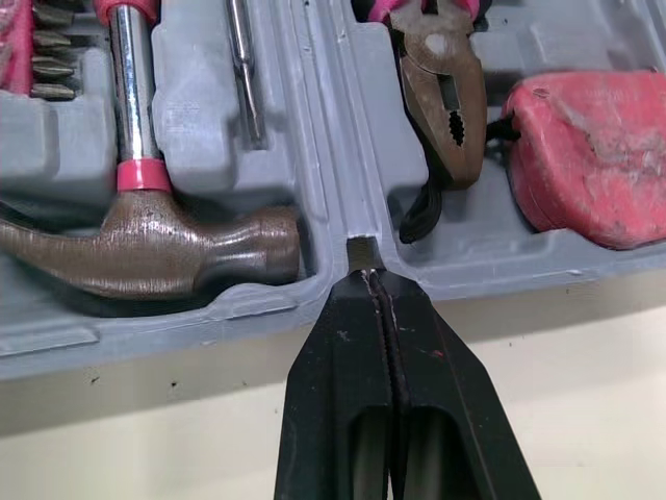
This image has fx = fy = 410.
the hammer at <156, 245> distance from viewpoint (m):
0.091
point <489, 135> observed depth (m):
0.126
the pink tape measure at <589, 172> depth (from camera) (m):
0.116
